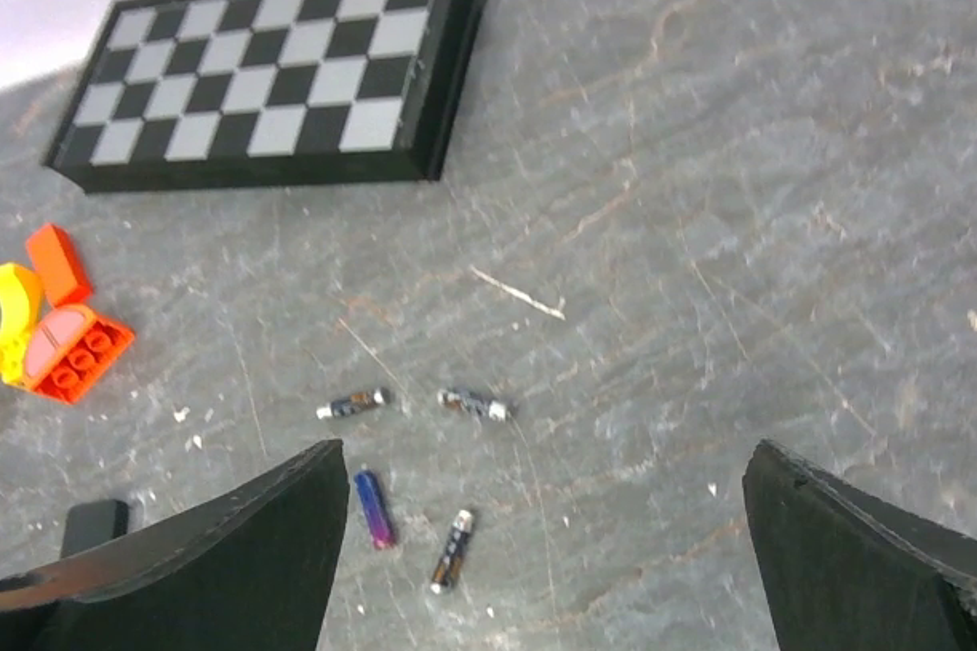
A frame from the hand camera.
> Estimate depth: the blue-purple battery @ (374, 507). (Unit: cm) Answer in a sentence. Answer "n/a" if you can't see it.
In camera coordinates, the blue-purple battery @ (374, 507) has a depth of 36.4 cm.
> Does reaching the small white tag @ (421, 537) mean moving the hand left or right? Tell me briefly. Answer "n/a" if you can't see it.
n/a
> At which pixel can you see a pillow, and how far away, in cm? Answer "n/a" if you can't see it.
n/a
> Where in the image do you see a dark battery, and how far from the camera (in cm)? Answer "n/a" if you can't see it.
(453, 549), 34.4 cm
